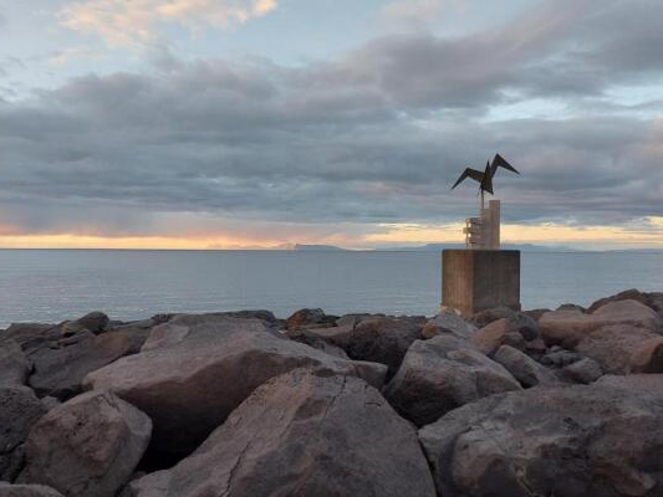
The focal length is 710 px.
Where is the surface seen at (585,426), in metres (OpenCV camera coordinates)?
(1.39, 0.97, 3.86)

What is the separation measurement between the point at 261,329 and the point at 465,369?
1487mm

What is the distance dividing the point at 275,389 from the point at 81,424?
1083 mm

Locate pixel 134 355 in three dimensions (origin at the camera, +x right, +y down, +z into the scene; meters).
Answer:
(-1.43, 0.79, 5.23)

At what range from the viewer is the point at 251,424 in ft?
12.8

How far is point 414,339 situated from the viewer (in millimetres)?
6190

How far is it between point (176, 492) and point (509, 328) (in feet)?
14.5

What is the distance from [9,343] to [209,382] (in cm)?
357

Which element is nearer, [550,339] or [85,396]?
[85,396]

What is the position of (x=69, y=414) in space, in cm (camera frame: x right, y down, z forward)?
(-147, 93, 403)

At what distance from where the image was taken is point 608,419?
12.7ft

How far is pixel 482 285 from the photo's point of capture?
627 inches

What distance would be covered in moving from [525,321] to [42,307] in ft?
173

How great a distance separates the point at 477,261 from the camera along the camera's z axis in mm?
15781

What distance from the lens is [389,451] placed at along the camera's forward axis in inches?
144

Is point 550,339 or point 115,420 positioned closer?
point 115,420

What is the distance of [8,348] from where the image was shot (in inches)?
270

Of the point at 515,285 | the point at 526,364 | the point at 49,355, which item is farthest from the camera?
the point at 515,285

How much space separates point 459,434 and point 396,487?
73 cm

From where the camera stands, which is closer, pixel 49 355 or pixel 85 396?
pixel 85 396

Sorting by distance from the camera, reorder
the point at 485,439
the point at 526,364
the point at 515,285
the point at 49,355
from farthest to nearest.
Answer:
the point at 515,285 → the point at 49,355 → the point at 526,364 → the point at 485,439

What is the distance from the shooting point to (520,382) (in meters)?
5.53

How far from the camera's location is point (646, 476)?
3686mm
